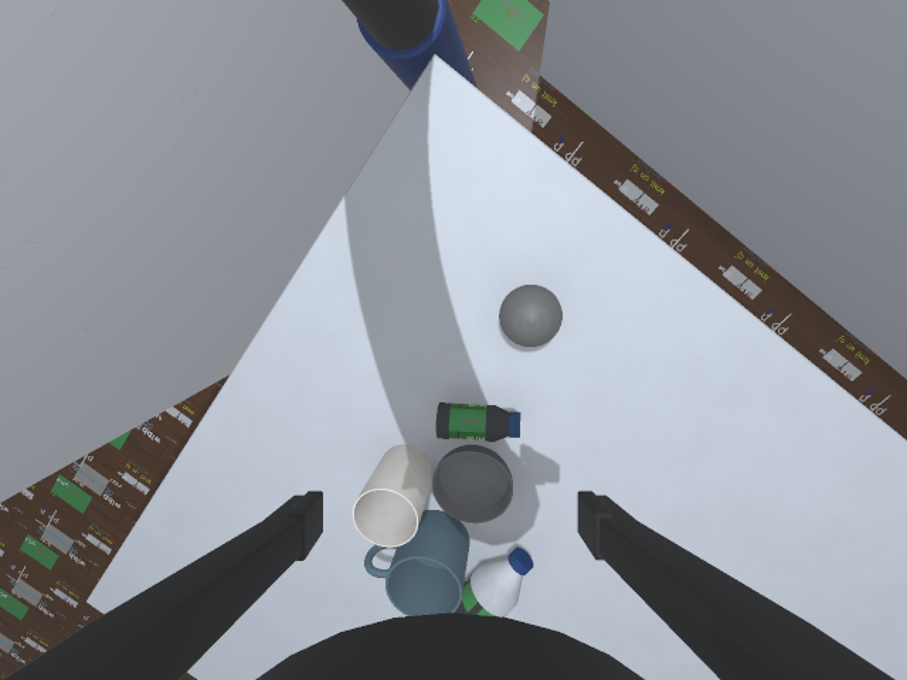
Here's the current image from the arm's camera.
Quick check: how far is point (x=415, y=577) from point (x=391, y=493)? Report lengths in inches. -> 4.6 inches.
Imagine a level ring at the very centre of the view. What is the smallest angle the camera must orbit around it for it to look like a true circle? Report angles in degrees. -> 17°.
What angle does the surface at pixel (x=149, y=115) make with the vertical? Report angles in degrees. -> 0°.
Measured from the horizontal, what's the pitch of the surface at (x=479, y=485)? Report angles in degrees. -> 0°.
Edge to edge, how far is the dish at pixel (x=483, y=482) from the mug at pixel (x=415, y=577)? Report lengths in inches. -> 0.7 inches.
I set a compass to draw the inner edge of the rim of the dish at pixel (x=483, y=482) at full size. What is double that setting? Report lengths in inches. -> 3.8 inches.
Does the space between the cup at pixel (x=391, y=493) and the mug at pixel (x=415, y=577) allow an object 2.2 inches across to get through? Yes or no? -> No.
